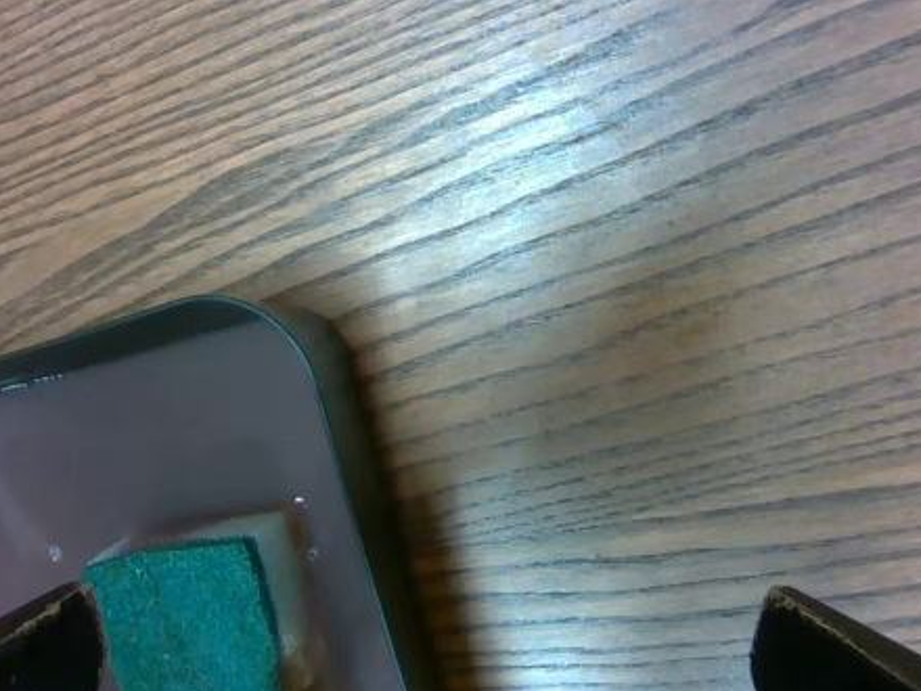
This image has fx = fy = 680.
Do you know how far the fingertips are from the green sponge?
Roughly 0.098 meters.
